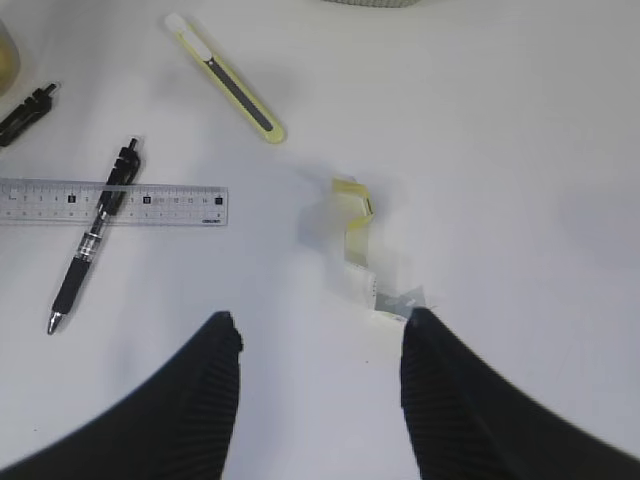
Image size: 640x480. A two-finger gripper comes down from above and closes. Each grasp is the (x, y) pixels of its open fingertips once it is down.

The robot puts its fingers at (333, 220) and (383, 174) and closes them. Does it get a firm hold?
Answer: Yes

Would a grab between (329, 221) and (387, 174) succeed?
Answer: Yes

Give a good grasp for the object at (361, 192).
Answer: [[340, 210], [372, 183]]

